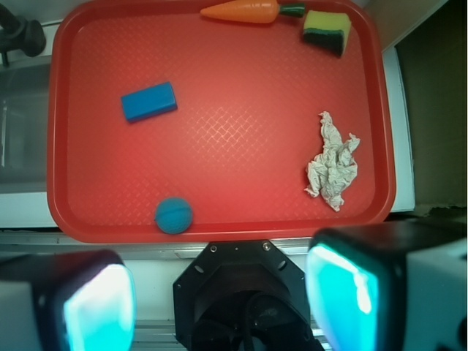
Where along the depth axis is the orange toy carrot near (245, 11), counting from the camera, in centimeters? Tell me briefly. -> Looking through the camera, the orange toy carrot near (245, 11) is about 29.8cm away.
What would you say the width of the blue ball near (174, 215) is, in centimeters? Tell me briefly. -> The blue ball near (174, 215) is roughly 4.2cm across.
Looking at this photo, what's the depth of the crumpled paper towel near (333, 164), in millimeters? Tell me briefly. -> The depth of the crumpled paper towel near (333, 164) is 278mm.
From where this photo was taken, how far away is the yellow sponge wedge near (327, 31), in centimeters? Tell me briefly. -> Looking through the camera, the yellow sponge wedge near (327, 31) is about 29.4cm away.
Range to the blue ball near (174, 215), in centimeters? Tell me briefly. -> Relative to the camera, the blue ball near (174, 215) sits at a depth of 26.5cm.
